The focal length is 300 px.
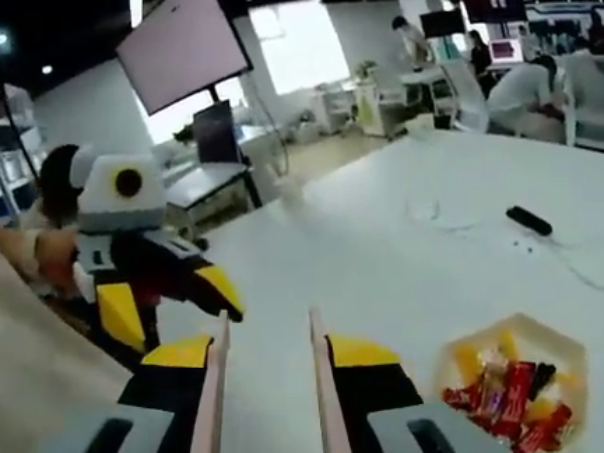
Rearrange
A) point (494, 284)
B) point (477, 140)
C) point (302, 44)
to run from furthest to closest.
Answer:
1. point (302, 44)
2. point (477, 140)
3. point (494, 284)

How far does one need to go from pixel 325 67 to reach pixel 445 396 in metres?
5.706

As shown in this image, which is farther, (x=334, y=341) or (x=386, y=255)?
(x=386, y=255)

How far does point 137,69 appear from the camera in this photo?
904 millimetres

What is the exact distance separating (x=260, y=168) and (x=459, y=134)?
1887mm

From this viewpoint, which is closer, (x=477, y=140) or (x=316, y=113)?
(x=477, y=140)

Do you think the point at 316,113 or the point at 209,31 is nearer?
the point at 209,31

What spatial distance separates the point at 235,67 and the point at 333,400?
0.870 metres

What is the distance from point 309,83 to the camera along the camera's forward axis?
4985 mm

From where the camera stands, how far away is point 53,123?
3134mm

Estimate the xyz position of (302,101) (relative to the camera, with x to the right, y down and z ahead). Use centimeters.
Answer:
(4.5, -224.8, 502.0)

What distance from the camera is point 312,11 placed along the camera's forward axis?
4.553 metres

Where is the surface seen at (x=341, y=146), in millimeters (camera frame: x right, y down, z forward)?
(584, -1139, 4115)

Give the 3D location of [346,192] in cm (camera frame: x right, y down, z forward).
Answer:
(12.9, -9.8, 85.3)

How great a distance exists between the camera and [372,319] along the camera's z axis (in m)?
0.424

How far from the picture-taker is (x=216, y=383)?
0.238 feet

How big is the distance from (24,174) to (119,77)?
2545mm

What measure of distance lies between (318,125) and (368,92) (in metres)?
1.287

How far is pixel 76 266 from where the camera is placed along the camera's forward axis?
16.3 centimetres

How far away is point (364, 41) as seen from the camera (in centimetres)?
511.0

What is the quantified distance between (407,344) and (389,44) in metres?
6.619

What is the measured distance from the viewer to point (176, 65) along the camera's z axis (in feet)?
2.707

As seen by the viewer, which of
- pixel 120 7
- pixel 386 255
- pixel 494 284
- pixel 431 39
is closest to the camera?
pixel 494 284
